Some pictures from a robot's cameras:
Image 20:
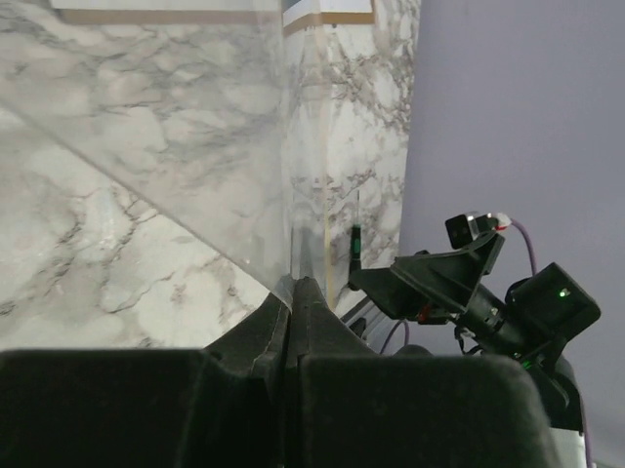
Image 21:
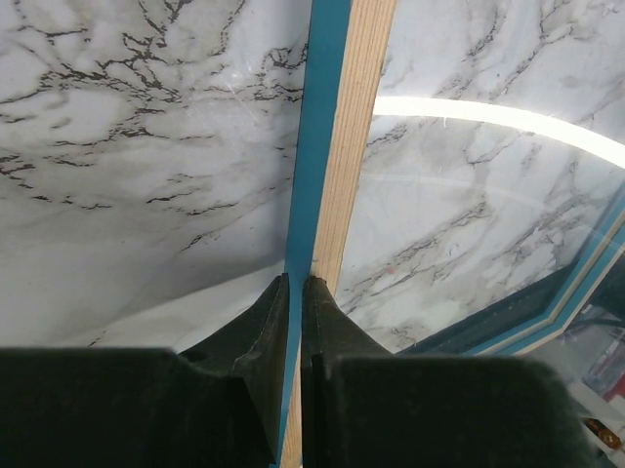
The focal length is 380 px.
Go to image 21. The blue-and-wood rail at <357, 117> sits 0.12 meters from the camera.
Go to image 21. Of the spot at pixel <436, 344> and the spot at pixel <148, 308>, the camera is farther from the spot at pixel <436, 344>.
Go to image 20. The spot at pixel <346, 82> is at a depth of 0.46 meters.
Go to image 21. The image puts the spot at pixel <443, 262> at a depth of 0.24 meters.
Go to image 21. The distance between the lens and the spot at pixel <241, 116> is 0.12 meters.
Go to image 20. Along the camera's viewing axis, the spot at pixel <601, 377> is 0.66 meters out.
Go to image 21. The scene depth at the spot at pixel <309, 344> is 0.08 meters.
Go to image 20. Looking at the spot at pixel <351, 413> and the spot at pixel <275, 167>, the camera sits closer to the spot at pixel <351, 413>.
